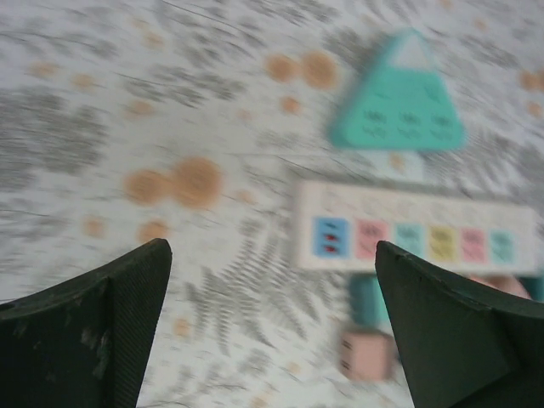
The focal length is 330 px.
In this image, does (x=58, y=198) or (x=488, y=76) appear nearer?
(x=58, y=198)

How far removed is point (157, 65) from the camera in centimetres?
29.0

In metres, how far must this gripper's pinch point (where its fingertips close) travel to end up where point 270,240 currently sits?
0.159

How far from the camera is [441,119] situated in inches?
13.41

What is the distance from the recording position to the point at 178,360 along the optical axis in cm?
27.2

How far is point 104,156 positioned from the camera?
269 mm

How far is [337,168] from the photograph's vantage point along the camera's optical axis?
1.109 feet

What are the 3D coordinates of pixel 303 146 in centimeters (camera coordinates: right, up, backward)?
(3.4, 5.7, -32.8)

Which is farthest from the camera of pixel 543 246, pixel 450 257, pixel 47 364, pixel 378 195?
pixel 543 246

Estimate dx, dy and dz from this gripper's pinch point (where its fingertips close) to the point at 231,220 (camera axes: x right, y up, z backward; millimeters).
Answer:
(-34, 5, -148)

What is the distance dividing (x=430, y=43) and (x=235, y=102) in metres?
0.262

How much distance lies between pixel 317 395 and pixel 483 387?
0.272 metres

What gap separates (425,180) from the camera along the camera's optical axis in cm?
37.3

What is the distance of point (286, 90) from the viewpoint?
0.328 meters

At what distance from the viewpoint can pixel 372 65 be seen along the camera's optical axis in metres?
0.366

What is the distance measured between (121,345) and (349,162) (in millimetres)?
286

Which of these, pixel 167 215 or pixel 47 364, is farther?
pixel 167 215

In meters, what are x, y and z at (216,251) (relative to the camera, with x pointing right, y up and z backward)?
(-0.046, -0.041, -0.291)

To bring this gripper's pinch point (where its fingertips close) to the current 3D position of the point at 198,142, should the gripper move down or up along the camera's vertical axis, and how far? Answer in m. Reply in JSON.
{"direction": "up", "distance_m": 0.074}

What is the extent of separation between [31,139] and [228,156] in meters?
0.154

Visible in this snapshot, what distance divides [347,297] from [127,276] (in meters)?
0.261

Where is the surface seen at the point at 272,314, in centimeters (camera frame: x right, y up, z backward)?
(0.3, -10.0, -30.1)

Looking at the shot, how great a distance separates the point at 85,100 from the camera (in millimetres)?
269

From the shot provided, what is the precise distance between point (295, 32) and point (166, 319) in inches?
11.79

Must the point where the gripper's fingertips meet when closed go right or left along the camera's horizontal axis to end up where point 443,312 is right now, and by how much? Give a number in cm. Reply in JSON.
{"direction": "right", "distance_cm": 4.5}

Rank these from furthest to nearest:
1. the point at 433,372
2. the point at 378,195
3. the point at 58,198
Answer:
1. the point at 378,195
2. the point at 58,198
3. the point at 433,372

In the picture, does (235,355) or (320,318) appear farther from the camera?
(320,318)
